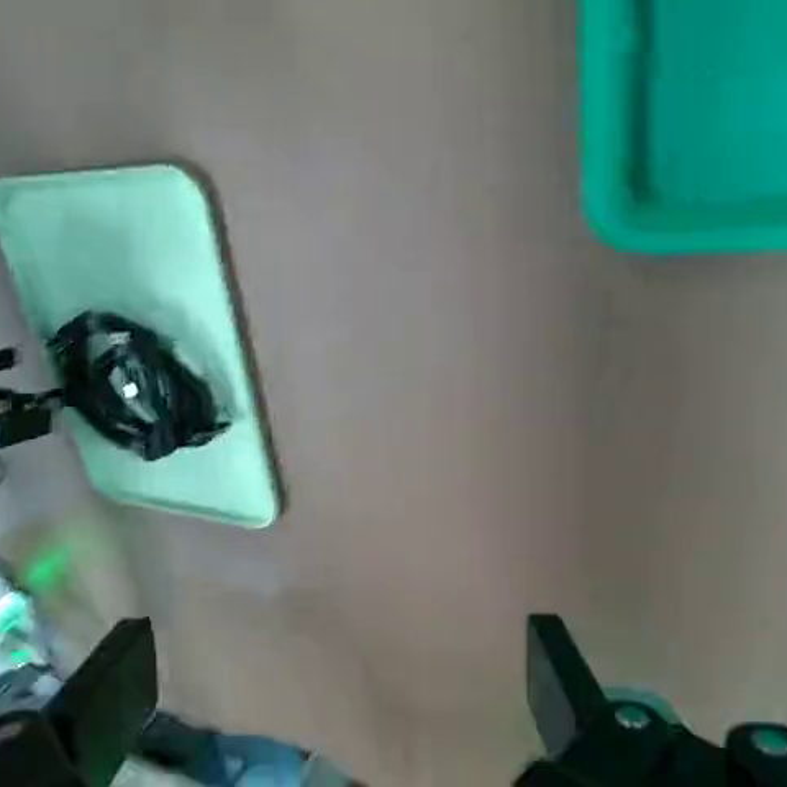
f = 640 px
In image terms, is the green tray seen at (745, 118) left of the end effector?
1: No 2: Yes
1
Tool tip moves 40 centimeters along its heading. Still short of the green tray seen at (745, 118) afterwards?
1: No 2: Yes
1
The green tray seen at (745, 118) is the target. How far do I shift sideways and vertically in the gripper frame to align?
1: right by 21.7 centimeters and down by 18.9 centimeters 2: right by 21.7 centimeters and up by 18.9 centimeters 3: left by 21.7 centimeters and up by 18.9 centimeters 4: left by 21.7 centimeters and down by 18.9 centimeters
2
